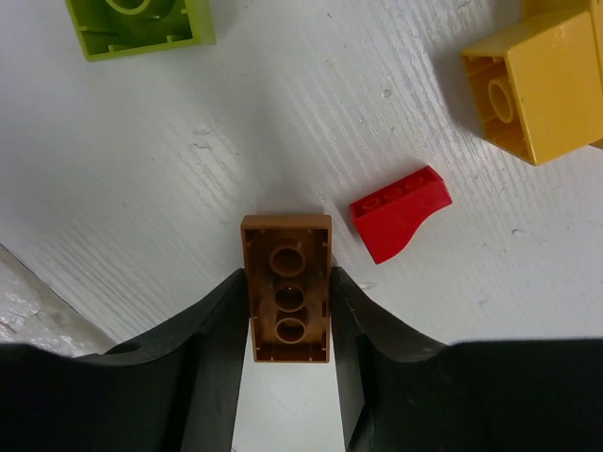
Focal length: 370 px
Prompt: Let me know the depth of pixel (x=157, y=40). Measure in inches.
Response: about 4.1 in

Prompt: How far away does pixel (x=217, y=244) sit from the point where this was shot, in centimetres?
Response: about 14.7 cm

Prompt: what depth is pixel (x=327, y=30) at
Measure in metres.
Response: about 0.112 m

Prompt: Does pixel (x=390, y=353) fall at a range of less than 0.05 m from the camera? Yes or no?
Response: no

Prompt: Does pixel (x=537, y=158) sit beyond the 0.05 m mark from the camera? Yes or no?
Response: yes

